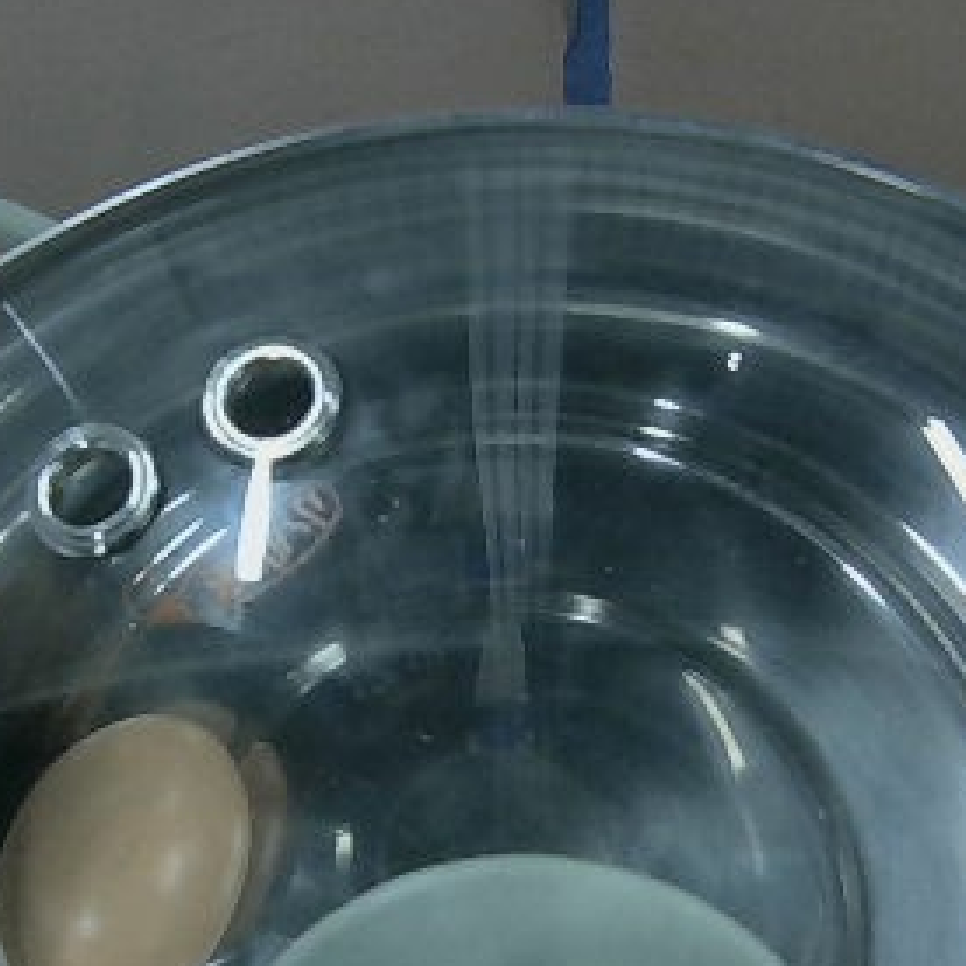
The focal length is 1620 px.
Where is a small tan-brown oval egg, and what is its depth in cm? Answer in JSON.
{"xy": [124, 862], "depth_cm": 26.8}
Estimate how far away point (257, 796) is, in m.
0.29
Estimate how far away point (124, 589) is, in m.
0.25
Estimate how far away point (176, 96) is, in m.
0.35
